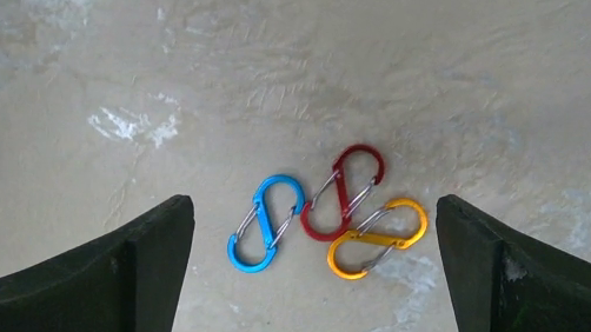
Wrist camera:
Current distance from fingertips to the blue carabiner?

about 7.8 cm

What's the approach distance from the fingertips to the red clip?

about 3.6 cm

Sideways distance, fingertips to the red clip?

1.5 cm right

